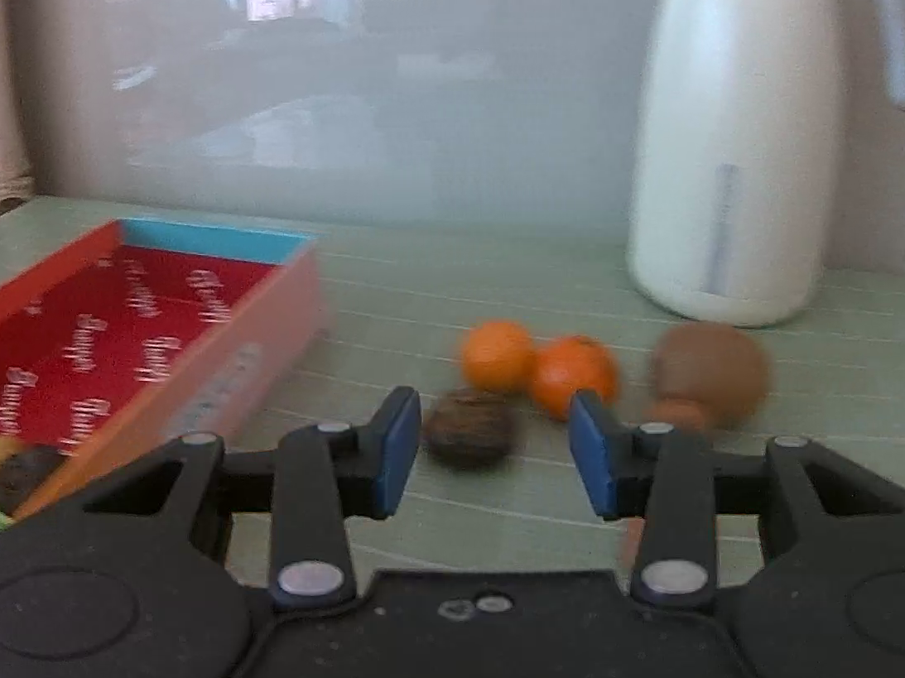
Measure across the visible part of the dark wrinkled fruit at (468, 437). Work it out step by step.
Physical size ≈ 3.6 cm
Edge pixels: (467, 470), (472, 388)
Apparent size = sqrt((472 - 467)^2 + (470 - 388)^2) = 82 px
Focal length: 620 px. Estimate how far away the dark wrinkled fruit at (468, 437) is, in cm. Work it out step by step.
Distance from the camera = focal length * physical size / apparent size = 620 * 3.6 / 82 = 27.2 cm
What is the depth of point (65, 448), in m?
0.243
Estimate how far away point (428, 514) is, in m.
0.235
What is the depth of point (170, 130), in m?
0.578
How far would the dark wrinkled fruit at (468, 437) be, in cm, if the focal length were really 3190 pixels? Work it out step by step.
Distance from the camera = focal length * physical size / apparent size = 3190 * 3.6 / 82 = 140.0 cm
